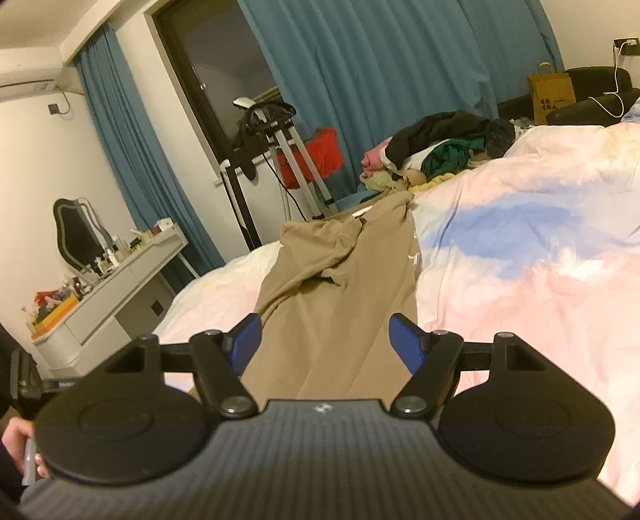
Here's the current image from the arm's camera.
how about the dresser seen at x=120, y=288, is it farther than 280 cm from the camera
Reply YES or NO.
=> NO
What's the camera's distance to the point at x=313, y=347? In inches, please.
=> 15.0 in
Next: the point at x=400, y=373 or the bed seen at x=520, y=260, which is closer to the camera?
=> The point at x=400, y=373
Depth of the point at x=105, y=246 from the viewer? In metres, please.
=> 1.578 m
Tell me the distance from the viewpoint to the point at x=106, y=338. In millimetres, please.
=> 1028 mm
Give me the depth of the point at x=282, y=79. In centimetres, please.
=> 141.2 cm
